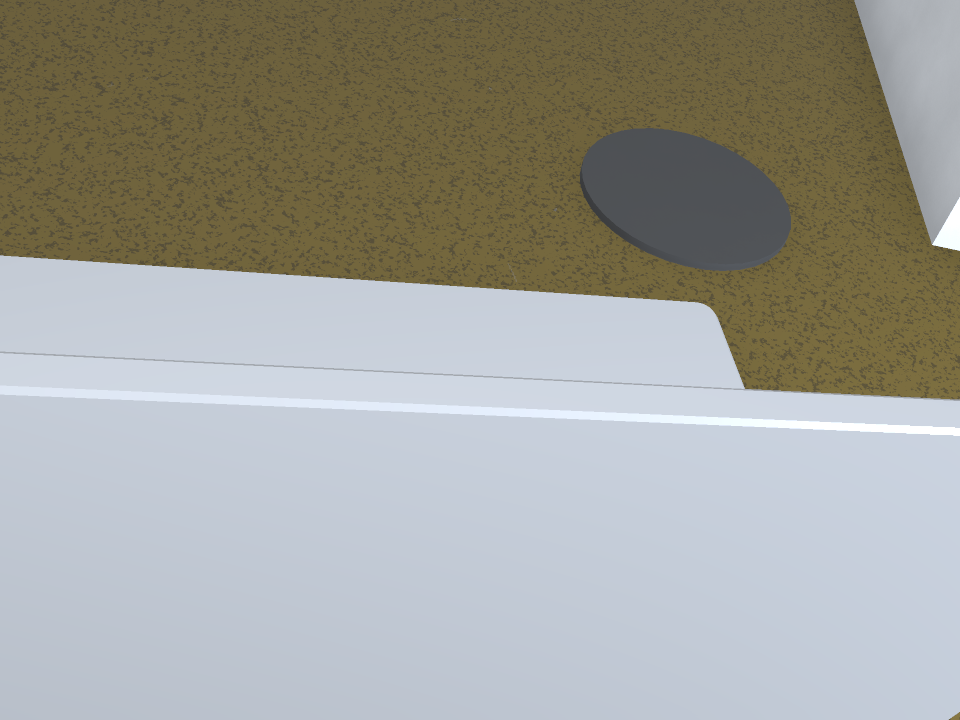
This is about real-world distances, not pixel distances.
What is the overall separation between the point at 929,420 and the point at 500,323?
28.5 centimetres

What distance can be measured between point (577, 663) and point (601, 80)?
0.434m

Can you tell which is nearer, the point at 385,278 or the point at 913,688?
the point at 913,688

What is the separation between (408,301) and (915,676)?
0.798ft

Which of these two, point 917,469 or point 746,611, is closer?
point 917,469

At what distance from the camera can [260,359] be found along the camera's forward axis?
0.472m

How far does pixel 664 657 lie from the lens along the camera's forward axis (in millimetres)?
317

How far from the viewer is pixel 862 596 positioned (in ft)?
0.977

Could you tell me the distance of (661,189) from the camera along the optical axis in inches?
24.34

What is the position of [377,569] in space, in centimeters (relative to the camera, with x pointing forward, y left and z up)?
(26.2, 2.0, -4.2)

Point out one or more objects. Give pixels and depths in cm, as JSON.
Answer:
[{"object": "coaster", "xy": [685, 199], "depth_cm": 61.6}]

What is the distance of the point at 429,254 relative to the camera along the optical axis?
0.554 metres

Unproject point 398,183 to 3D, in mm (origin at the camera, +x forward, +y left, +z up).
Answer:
(585, 36, 79)

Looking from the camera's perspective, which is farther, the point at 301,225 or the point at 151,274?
the point at 301,225

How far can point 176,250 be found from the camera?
1.713 ft

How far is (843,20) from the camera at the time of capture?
31.39 inches

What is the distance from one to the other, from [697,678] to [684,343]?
0.715ft

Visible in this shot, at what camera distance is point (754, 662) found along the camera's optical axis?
0.325 metres
